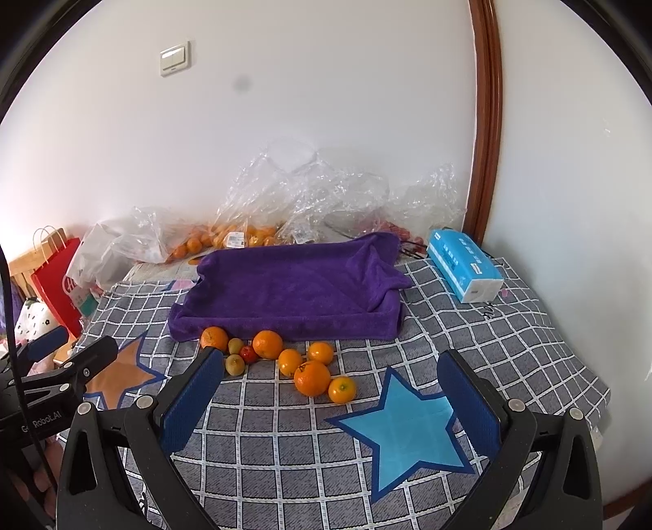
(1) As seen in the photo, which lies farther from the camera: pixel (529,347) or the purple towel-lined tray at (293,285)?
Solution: The purple towel-lined tray at (293,285)
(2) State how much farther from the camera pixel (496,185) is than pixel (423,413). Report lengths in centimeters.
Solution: About 29.4 cm
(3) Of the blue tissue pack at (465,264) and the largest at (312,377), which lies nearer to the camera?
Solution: The largest
